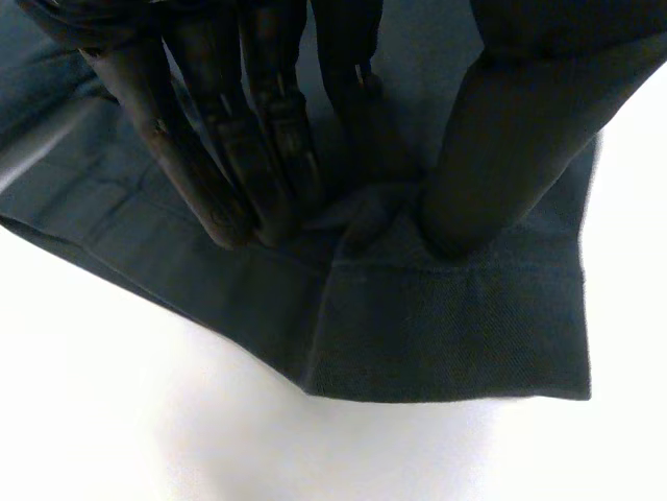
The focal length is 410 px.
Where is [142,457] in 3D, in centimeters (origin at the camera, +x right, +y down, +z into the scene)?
(-8.9, 9.4, 18.7)

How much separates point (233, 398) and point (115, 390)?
0.061m

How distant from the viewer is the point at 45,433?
0.194 m

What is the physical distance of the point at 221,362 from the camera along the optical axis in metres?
0.201

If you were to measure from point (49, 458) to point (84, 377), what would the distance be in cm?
3.7

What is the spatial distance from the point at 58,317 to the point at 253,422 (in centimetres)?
12.1

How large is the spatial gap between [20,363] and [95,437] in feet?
0.194

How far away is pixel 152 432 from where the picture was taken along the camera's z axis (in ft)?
0.628

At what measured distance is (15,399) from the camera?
0.201 m

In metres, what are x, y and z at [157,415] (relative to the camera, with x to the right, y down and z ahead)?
(-0.084, 0.077, 0.194)

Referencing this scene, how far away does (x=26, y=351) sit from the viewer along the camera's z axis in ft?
0.691

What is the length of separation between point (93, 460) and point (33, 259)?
0.118 m

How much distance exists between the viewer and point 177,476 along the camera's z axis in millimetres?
183

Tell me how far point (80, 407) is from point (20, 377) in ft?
0.125

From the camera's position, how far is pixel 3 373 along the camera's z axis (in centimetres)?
20.7

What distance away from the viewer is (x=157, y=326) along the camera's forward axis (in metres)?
0.210

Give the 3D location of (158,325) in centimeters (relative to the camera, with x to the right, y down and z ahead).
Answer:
(-9.1, 3.7, 21.0)

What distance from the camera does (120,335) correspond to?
0.211 m
